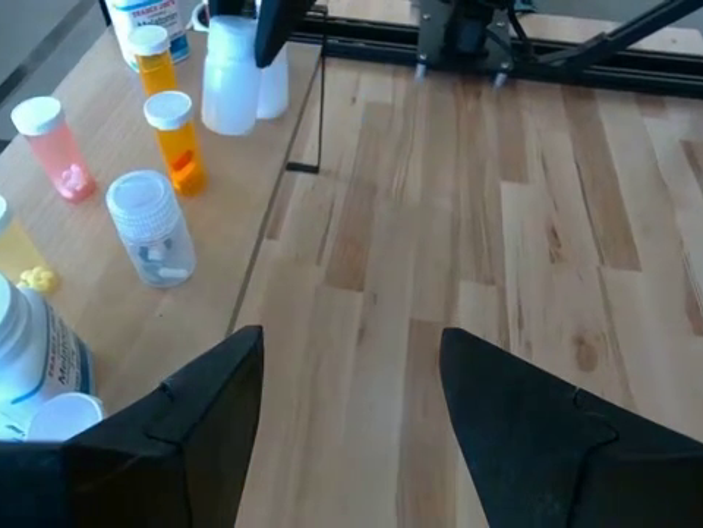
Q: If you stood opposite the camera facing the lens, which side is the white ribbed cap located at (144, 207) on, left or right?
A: right
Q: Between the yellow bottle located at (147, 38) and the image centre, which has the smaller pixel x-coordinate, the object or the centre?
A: the object
